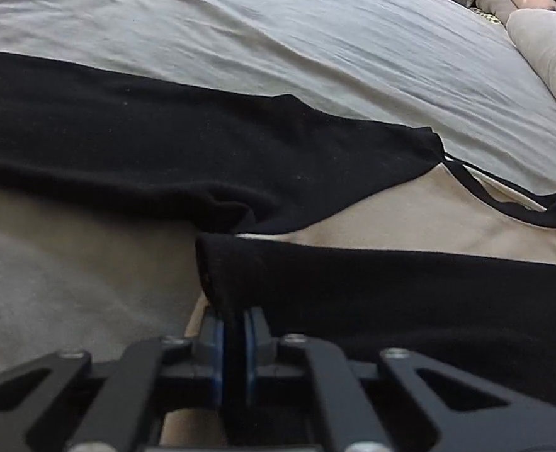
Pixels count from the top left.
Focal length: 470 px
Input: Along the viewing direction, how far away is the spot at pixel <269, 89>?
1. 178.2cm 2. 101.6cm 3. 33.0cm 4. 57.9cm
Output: 3.
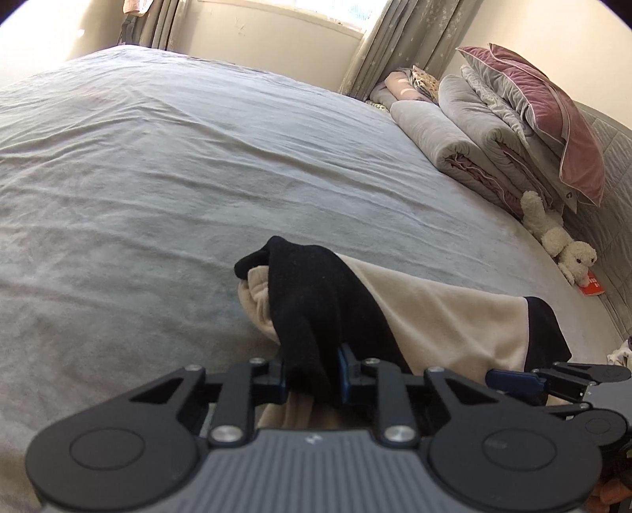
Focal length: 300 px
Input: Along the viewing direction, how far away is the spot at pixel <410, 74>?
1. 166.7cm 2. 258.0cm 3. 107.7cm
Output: 1.
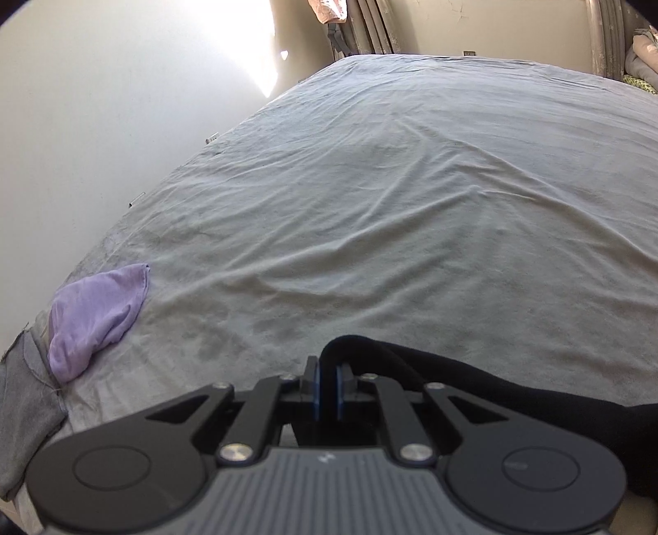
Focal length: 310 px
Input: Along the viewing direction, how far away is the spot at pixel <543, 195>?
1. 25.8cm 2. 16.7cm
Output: 1.
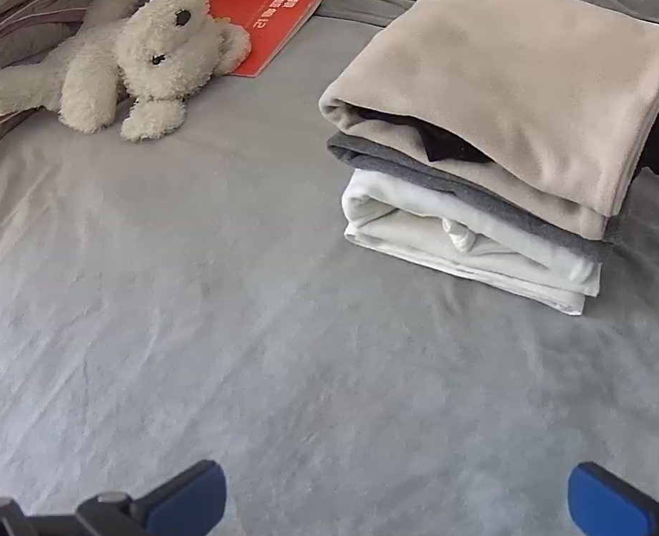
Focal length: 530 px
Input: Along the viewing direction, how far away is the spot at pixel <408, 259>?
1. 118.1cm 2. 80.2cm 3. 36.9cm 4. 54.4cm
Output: 3.
